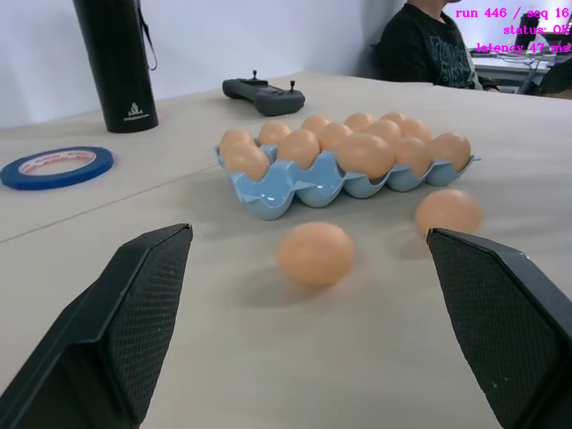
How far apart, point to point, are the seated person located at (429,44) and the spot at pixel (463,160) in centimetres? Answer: 94.7
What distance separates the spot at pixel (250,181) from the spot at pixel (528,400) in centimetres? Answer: 26.9
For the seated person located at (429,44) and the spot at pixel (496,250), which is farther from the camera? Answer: seated person located at (429,44)
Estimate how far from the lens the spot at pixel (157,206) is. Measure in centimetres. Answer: 33.3
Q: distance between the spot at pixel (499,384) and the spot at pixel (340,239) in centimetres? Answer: 14.4
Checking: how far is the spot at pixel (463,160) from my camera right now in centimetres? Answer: 33.3
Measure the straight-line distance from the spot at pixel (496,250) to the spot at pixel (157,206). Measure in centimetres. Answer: 30.7
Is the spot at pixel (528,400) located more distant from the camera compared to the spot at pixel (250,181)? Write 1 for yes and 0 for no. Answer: 0
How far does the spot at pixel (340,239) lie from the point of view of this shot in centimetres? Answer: 21.3
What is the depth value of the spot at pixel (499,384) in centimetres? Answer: 7.0
